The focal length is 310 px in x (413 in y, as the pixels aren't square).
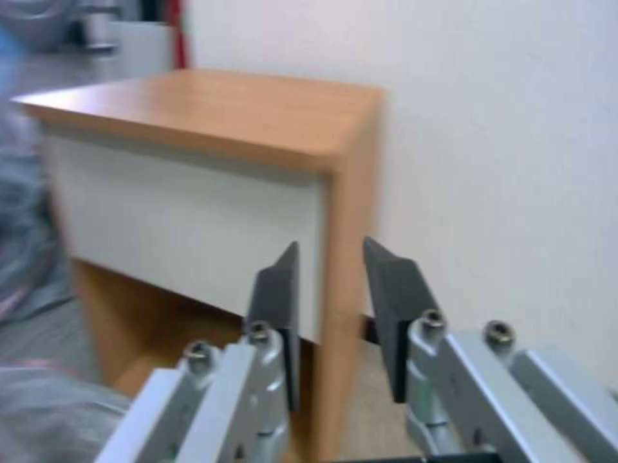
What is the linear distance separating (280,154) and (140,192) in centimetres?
19.9

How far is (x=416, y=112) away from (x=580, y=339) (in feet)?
1.593

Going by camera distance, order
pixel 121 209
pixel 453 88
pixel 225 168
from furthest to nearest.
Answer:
1. pixel 453 88
2. pixel 121 209
3. pixel 225 168

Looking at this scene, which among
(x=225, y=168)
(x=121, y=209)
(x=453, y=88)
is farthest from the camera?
(x=453, y=88)

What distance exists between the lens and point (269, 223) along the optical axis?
31.9cm

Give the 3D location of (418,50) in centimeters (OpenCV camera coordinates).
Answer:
(18.9, -24.1, 54.7)

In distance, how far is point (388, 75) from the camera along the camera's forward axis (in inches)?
22.60

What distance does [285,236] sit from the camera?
0.318m

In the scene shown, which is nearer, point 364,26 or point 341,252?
point 341,252

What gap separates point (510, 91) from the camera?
52.6cm

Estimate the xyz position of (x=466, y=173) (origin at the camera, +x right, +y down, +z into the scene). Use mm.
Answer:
(294, -86, 592)

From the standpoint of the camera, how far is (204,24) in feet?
2.116

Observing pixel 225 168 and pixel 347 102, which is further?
pixel 347 102

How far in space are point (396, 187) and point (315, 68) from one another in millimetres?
239

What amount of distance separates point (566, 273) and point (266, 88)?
0.614 meters

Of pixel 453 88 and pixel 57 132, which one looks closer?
pixel 57 132

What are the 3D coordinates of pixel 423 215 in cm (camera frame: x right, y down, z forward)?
(23.2, -2.9, 64.4)

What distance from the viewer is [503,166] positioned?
56.9 cm

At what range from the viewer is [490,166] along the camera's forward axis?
57.5 centimetres

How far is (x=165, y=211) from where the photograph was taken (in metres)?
0.362

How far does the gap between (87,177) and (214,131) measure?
8.09 inches

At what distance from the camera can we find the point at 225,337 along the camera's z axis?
25.68 inches

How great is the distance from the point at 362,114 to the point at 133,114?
259 mm
